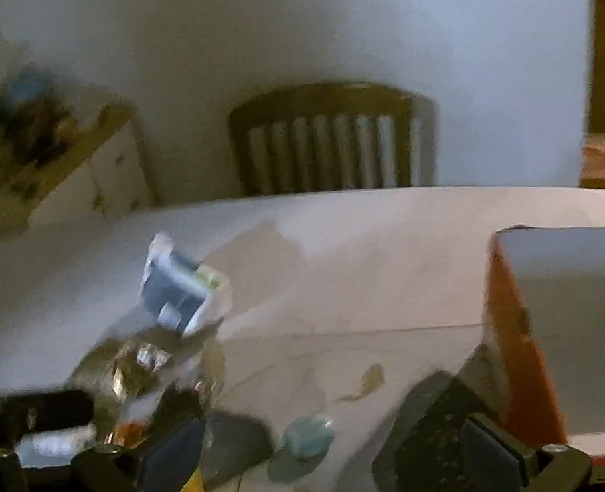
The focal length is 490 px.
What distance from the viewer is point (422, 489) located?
29.8 centimetres

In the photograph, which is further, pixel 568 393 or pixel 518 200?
pixel 518 200

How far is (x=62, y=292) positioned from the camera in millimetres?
590

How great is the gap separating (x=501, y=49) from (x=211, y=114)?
79.8 cm

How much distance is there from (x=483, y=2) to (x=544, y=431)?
3.954 ft

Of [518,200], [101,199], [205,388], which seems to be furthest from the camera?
[101,199]

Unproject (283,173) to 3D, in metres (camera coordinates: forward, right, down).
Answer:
(1.296, -0.049, -0.191)

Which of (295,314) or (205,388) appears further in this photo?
(295,314)

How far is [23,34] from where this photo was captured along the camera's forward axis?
1189mm

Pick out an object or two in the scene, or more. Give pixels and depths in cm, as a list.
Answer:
- orange cardboard box (526, 365): 26.5 cm

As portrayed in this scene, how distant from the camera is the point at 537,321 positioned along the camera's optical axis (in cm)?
39.1

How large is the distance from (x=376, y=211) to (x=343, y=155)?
0.667 meters

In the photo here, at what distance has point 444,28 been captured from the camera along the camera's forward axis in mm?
1167

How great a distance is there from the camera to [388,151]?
49.76 inches

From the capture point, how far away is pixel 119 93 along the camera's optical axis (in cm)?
128.8

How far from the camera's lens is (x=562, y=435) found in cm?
20.0

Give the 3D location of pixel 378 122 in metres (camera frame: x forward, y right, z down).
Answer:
(1.227, 0.189, -0.316)

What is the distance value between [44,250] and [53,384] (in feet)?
1.100
